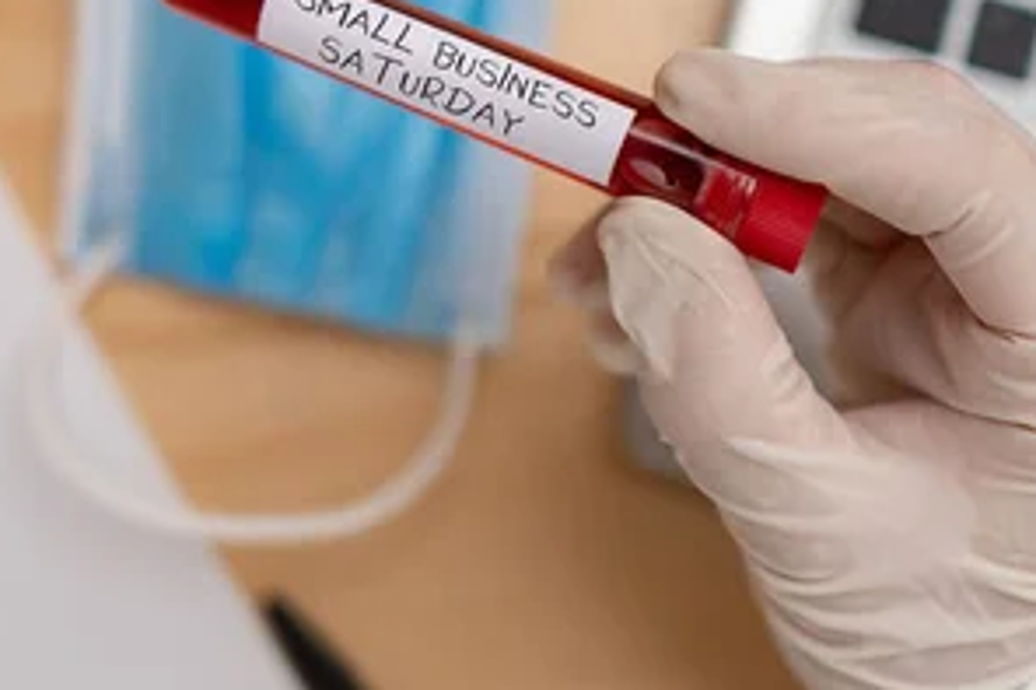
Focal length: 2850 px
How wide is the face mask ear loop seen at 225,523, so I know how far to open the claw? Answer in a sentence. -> The face mask ear loop seen at 225,523 measures 0.085 m across.
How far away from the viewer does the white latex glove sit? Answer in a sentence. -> The camera depth at the white latex glove is 0.545 m.
